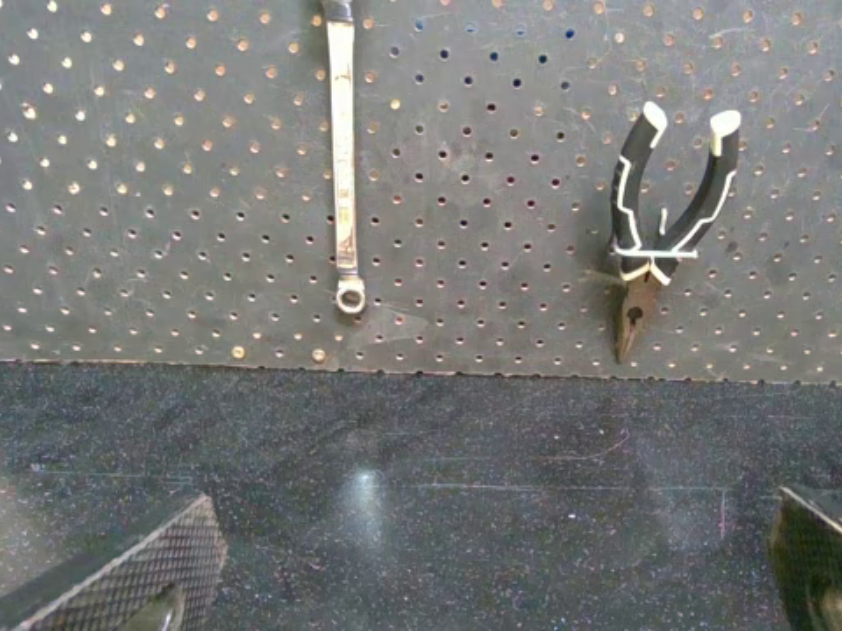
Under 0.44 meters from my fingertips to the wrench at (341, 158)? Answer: Yep
